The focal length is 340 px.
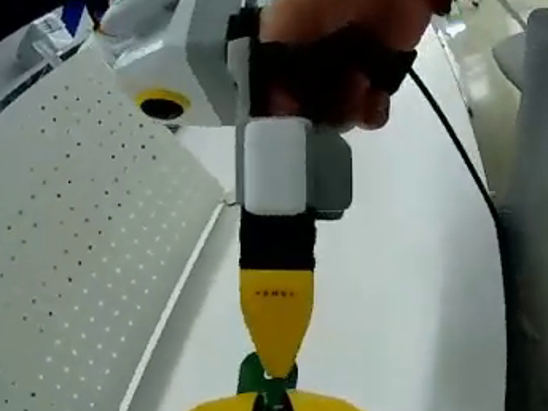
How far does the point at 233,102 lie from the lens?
6.22 inches

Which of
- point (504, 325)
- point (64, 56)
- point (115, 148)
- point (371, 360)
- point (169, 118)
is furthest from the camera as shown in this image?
point (64, 56)

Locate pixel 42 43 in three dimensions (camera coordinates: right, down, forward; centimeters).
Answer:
(-181.9, -134.4, 198.8)

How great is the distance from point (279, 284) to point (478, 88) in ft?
7.056

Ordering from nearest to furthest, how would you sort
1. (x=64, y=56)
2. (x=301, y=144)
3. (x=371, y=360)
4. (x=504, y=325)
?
1. (x=301, y=144)
2. (x=504, y=325)
3. (x=371, y=360)
4. (x=64, y=56)

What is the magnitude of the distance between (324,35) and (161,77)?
0.072m

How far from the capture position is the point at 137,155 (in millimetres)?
483

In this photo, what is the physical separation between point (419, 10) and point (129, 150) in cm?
44.3

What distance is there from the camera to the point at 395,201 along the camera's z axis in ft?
1.119

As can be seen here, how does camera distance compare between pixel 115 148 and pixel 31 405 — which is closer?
pixel 31 405

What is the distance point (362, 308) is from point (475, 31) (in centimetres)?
296.7

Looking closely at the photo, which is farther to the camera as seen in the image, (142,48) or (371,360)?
(371,360)

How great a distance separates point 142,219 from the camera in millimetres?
466

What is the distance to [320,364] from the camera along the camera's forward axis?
25.9cm

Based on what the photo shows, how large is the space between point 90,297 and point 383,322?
0.347 m

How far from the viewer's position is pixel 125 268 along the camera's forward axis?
16.67 inches

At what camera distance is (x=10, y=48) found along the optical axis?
2247mm

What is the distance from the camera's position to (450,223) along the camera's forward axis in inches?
10.88

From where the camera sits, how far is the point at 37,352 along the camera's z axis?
0.295 meters

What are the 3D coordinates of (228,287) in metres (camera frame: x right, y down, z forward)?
(-0.058, 0.103, 0.415)

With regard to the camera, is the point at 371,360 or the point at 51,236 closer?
the point at 371,360

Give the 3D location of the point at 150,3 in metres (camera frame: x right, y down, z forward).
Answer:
(-0.055, -0.093, 0.126)

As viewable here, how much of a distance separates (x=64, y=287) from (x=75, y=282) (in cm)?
1.7
